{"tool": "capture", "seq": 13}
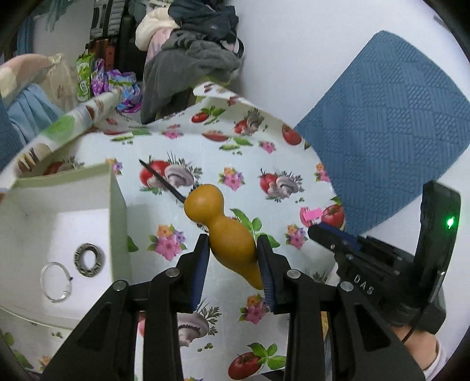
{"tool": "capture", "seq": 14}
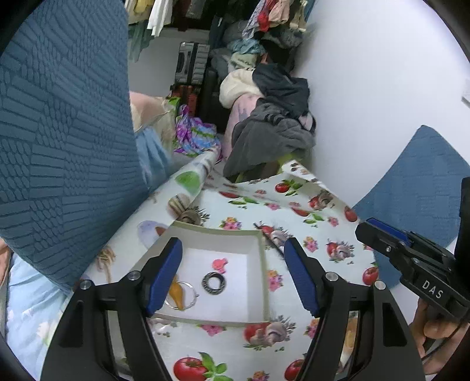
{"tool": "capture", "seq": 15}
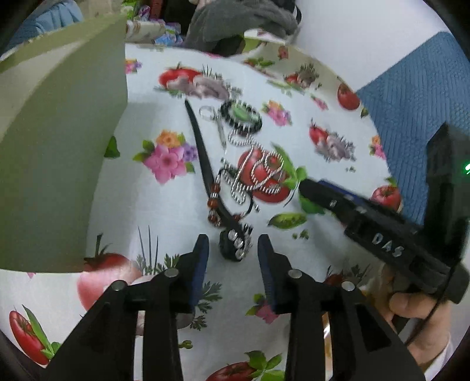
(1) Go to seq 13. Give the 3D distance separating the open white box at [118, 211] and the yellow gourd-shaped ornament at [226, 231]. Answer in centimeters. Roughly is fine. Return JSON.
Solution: {"estimate_cm": 15}
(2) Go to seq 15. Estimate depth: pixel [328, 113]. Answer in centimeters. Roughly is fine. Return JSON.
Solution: {"estimate_cm": 32}
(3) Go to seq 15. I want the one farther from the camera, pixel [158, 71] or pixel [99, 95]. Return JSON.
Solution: {"estimate": "pixel [158, 71]"}
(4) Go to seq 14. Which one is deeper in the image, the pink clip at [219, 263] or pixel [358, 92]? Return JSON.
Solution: {"estimate": "pixel [358, 92]"}
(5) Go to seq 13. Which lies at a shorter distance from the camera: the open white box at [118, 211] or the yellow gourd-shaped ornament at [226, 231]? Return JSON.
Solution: {"estimate": "yellow gourd-shaped ornament"}
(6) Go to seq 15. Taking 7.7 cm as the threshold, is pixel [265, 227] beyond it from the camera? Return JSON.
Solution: {"estimate": true}
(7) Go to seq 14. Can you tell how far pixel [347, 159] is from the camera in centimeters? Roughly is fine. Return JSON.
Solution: {"estimate_cm": 74}
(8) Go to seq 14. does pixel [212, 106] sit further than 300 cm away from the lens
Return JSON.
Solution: {"estimate": false}
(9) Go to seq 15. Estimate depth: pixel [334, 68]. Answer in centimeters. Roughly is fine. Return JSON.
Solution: {"estimate_cm": 44}
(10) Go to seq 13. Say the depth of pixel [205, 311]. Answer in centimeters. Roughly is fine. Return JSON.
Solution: {"estimate_cm": 21}
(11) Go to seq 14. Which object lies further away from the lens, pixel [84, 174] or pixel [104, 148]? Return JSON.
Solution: {"estimate": "pixel [104, 148]"}
